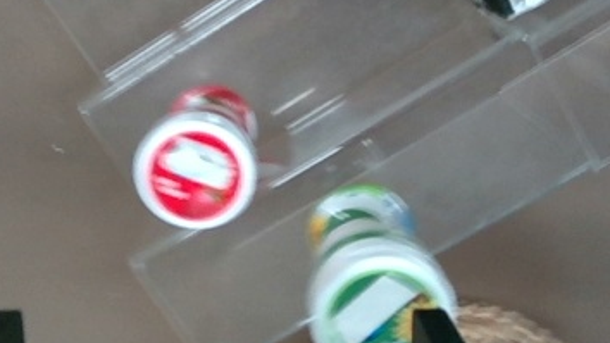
Prompt: What forward distance along the gripper's pointing direction separates the fingertips from the green gum at pixel <378, 302>?
Response: About 9.9cm

Prompt: Left or right of the gripper: the green gum at pixel <378, 302>?
Response: Right

